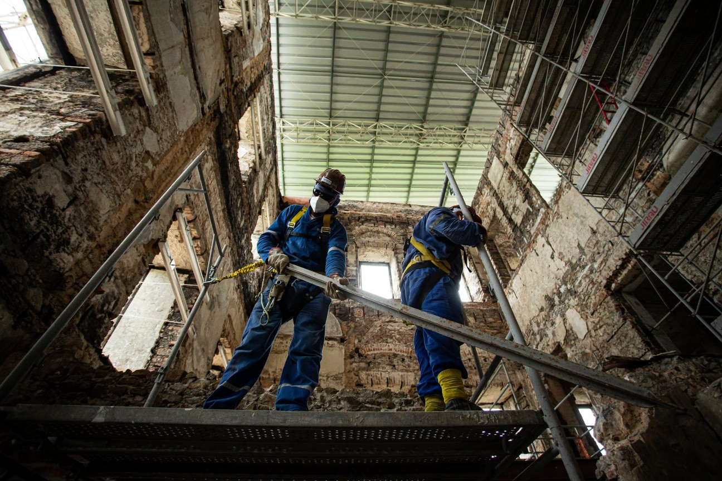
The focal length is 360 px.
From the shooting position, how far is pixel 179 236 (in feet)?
16.1

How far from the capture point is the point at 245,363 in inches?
109

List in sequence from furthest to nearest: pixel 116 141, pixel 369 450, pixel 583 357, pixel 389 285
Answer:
pixel 389 285
pixel 583 357
pixel 116 141
pixel 369 450

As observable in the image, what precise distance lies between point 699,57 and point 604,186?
1584 millimetres

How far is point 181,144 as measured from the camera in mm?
4477

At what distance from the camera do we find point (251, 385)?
274 cm

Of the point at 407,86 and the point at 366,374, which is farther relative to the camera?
the point at 407,86

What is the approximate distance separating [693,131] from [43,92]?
616 centimetres

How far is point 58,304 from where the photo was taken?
101 inches

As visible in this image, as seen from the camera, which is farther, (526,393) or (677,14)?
(526,393)

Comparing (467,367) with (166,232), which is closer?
(166,232)

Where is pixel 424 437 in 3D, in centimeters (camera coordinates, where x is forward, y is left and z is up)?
(200, -35, -108)

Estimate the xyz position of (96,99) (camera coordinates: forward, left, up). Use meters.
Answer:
(3.09, 2.24, 1.19)

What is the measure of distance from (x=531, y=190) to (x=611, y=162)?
2.74 meters

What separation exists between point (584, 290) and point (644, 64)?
2.99 metres

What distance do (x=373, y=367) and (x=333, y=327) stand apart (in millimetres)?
1249

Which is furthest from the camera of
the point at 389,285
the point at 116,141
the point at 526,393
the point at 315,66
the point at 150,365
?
the point at 315,66

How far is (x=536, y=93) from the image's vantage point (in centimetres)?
652

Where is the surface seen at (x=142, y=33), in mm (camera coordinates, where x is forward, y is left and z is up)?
(3691, 2207, 2100)

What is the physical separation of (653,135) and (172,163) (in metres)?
5.83

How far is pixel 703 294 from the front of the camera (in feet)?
11.0

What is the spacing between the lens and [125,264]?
3430mm

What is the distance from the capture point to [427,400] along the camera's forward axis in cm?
280
